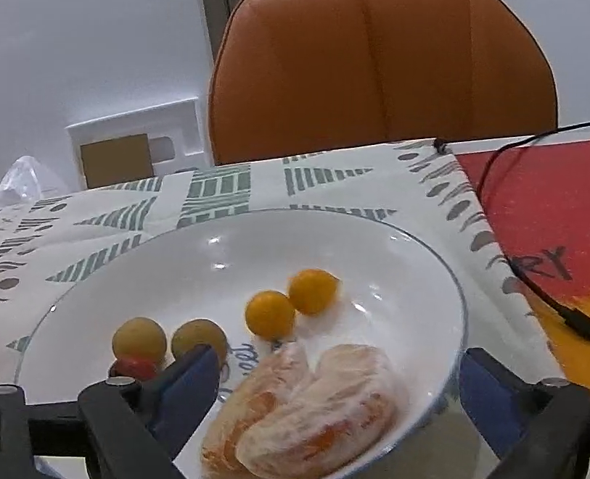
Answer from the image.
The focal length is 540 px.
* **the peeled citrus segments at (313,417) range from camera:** 181 millimeters
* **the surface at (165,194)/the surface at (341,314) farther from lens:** the surface at (165,194)
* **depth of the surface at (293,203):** 407 millimeters
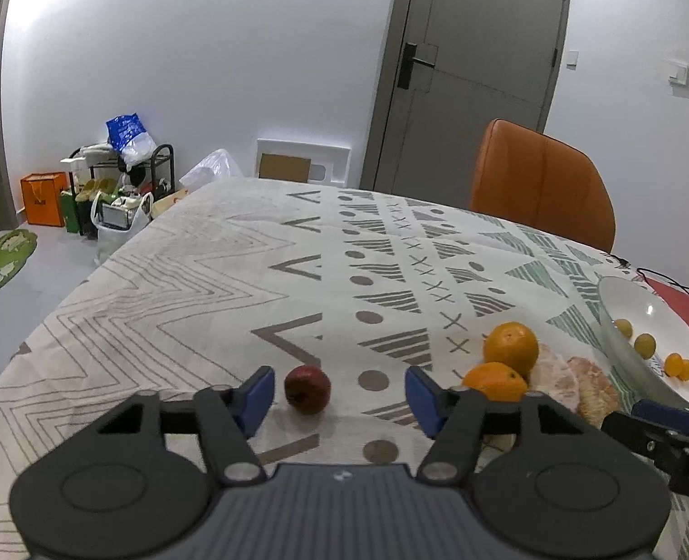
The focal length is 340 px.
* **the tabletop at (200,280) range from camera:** 238 millimeters
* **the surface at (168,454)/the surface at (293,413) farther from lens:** the surface at (293,413)
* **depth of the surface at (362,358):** 201 millimeters
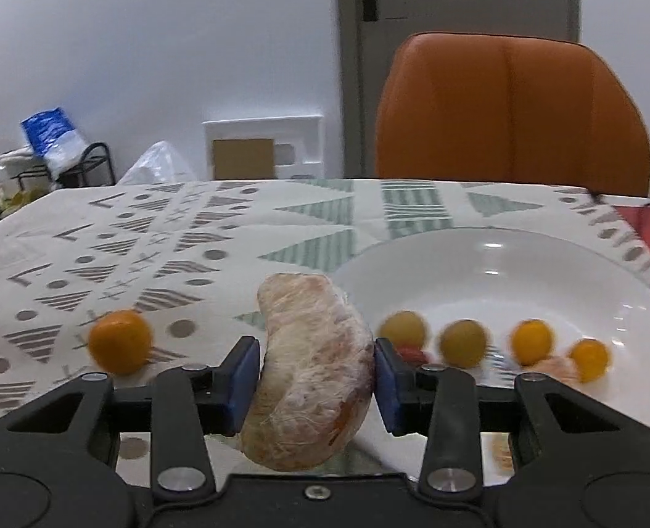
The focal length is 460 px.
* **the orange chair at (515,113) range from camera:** 685 millimeters
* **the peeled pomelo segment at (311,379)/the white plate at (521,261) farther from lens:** the white plate
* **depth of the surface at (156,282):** 320 millimeters
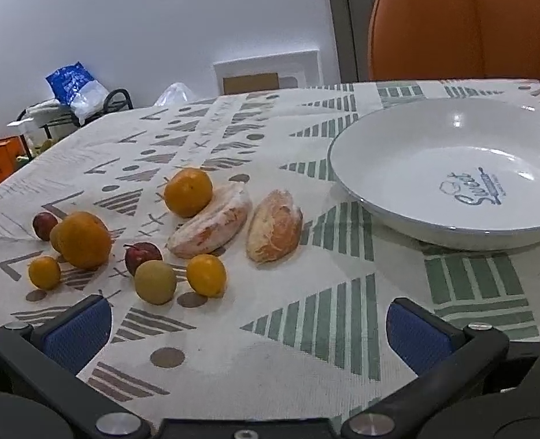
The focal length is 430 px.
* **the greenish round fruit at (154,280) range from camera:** 248 millimeters
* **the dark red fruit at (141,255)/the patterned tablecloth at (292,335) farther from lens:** the dark red fruit
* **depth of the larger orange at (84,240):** 286 millimeters
